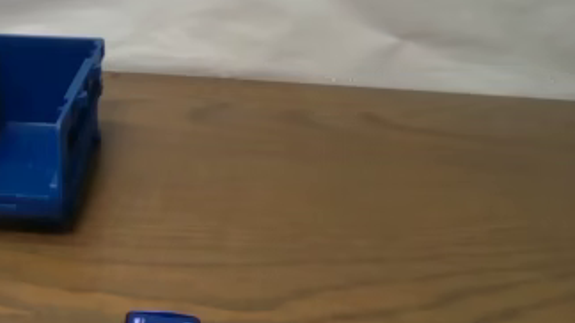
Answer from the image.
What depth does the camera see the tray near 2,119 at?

about 46 cm

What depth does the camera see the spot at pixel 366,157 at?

about 52 cm

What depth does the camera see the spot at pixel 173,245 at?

about 38 cm

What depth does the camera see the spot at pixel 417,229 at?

about 44 cm

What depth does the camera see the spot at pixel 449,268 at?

about 40 cm

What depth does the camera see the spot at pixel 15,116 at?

about 47 cm

